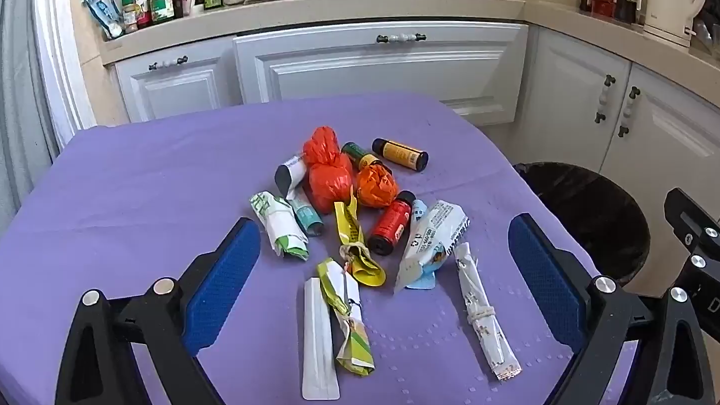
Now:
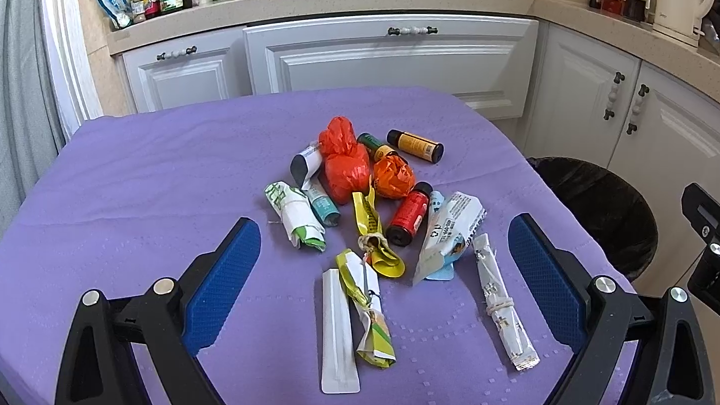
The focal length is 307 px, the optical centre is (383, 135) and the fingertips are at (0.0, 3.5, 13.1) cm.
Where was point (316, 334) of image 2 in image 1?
[298, 341]
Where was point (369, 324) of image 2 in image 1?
[348, 332]
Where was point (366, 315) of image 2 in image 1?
[346, 324]
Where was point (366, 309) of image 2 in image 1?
[346, 318]
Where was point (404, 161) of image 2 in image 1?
[387, 170]
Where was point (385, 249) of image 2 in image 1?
[366, 258]
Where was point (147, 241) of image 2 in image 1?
[137, 248]
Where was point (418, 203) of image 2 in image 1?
[400, 212]
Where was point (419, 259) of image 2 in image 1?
[400, 268]
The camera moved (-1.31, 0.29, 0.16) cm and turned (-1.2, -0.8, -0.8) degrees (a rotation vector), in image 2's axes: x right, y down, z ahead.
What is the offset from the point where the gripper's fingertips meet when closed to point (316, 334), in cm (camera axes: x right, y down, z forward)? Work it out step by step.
Same point in image 1: (298, 341)
Lens distortion: too large to triangulate
Depth ≈ 17.6 cm
Right of the camera ≈ -4.6 cm
Down from the camera ≈ 13.7 cm
Offset = (right, down, depth) - fingertips = (-4.6, 13.7, 17.6) - (0.0, 3.5, 13.1) = (-4.6, 10.2, 4.5) cm
Between the fingers? no
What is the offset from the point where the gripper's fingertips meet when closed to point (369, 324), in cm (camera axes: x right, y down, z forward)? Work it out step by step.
Same point in image 1: (348, 332)
Lens distortion: too large to triangulate
Depth ≈ 17.0 cm
Right of the camera ≈ -0.9 cm
Down from the camera ≈ 12.1 cm
Offset = (right, down, depth) - fingertips = (-0.9, 12.1, 17.0) - (0.0, 3.5, 13.1) = (-0.9, 8.6, 3.9) cm
Between the fingers? no
